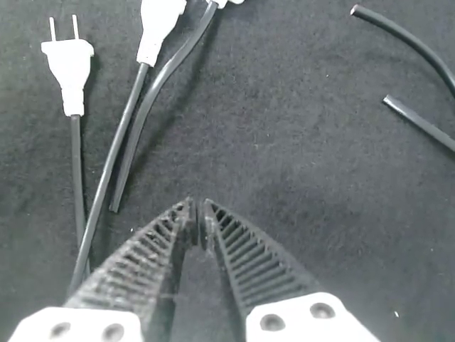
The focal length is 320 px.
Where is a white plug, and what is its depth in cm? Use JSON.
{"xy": [68, 56], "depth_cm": 17.0}
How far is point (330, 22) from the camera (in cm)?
17.9
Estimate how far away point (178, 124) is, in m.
0.175
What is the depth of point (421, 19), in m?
0.178
